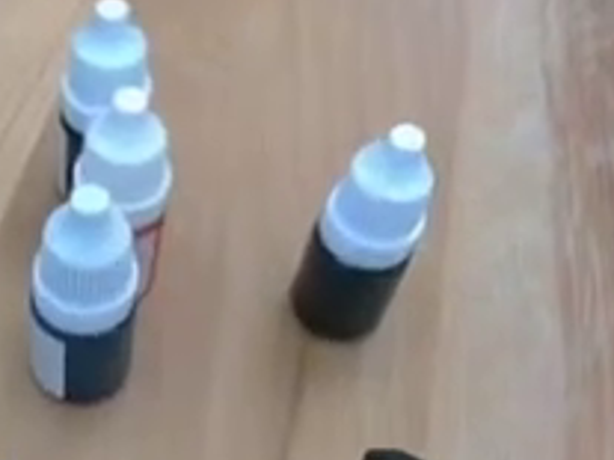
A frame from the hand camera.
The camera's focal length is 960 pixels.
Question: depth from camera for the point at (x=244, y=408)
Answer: I'd say 184 millimetres.

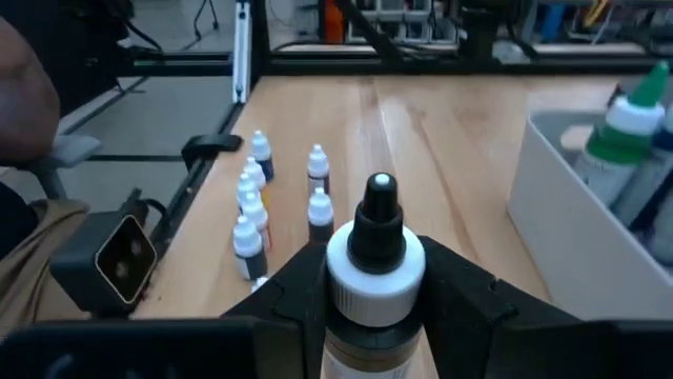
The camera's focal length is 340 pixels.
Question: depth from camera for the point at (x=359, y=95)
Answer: I'd say 496 millimetres.

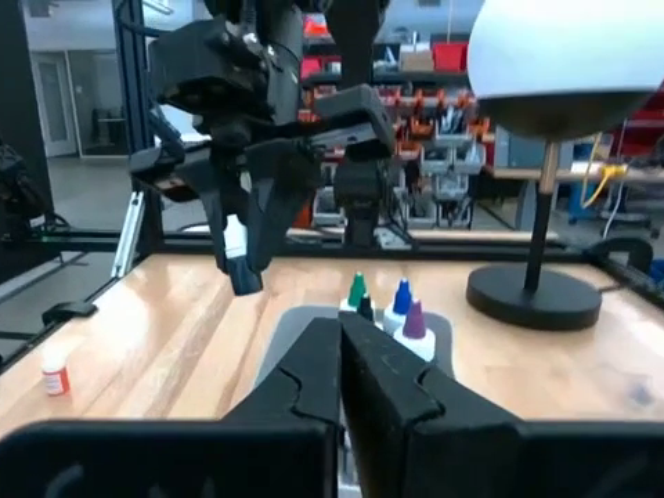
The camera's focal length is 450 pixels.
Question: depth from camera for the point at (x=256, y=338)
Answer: I'd say 494 millimetres.

